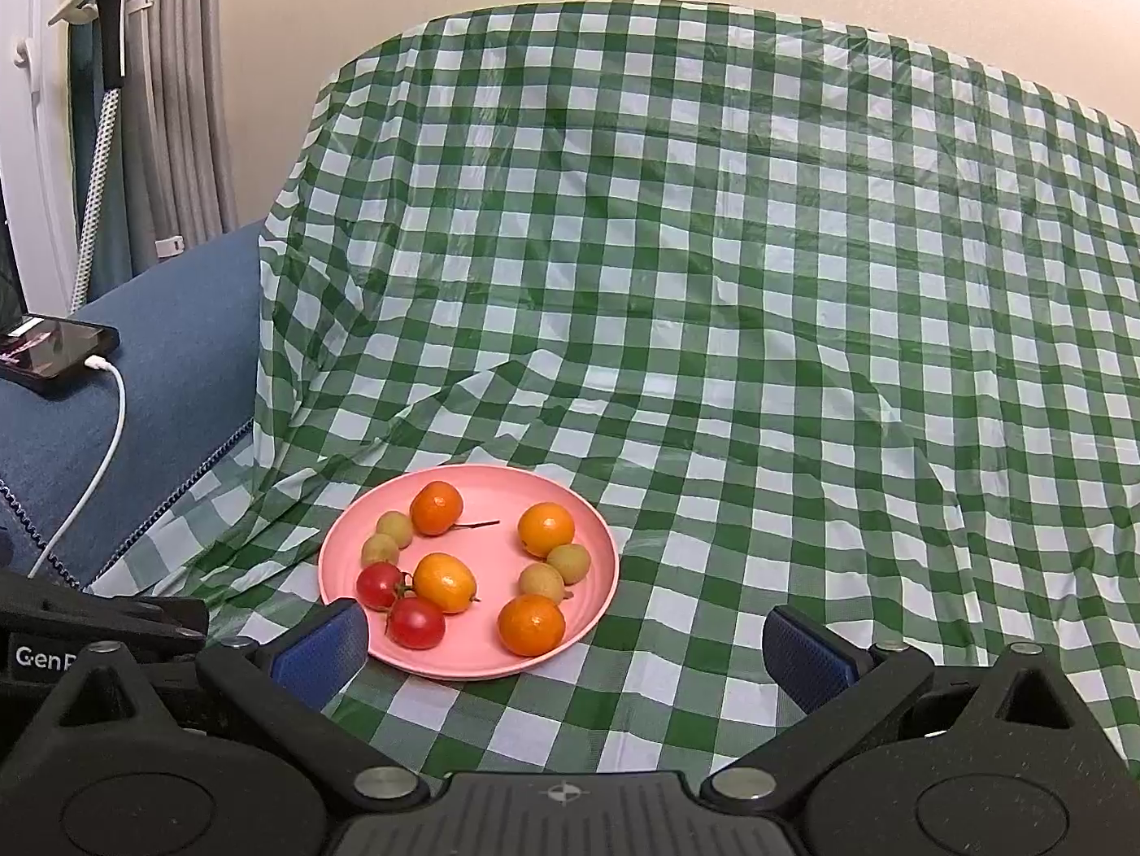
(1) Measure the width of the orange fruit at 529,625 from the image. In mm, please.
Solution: About 40 mm
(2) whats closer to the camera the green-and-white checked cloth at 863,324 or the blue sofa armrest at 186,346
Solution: The blue sofa armrest
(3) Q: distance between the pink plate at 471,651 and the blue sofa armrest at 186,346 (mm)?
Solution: About 328 mm
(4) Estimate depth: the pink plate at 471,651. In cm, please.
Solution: About 35.7 cm
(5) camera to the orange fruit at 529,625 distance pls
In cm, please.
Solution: About 34.4 cm
